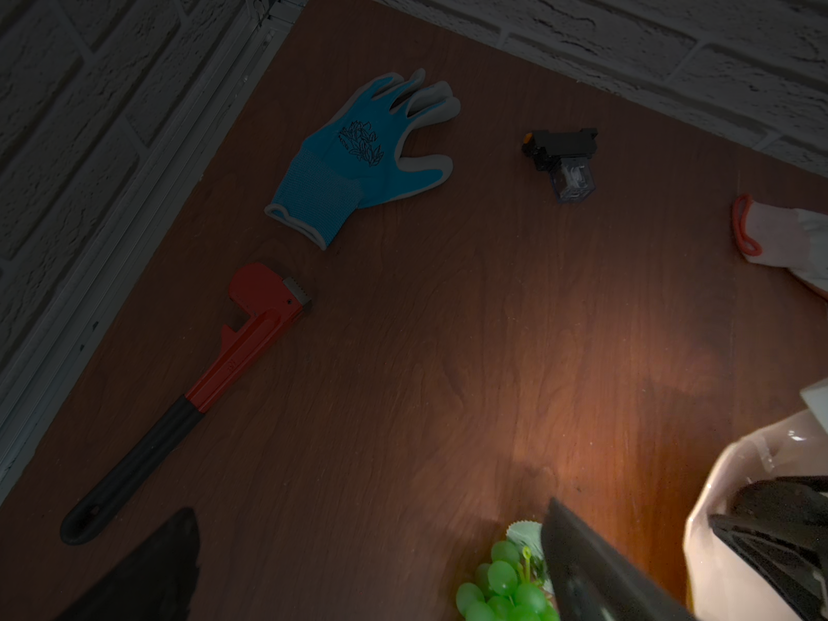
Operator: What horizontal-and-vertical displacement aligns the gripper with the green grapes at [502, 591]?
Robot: 3.3 inches to the right and 6.4 inches down
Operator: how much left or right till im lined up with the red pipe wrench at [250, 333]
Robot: 3.8 inches to the left
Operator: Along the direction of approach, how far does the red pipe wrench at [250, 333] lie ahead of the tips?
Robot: Around 7.0 inches
